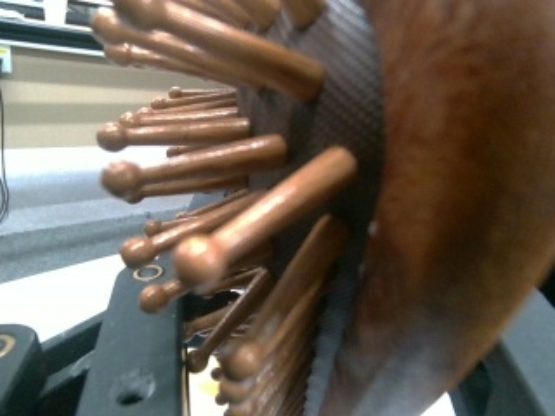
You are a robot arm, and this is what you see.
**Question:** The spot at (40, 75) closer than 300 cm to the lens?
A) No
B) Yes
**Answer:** B

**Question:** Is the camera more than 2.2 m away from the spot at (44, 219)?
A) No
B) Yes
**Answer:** A

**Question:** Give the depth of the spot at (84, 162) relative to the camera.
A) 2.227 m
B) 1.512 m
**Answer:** B

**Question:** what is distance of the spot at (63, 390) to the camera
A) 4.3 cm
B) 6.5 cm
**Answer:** B

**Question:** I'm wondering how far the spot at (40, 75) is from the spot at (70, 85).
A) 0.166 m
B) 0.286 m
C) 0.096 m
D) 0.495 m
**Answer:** C

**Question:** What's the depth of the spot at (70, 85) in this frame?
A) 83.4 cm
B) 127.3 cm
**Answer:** B

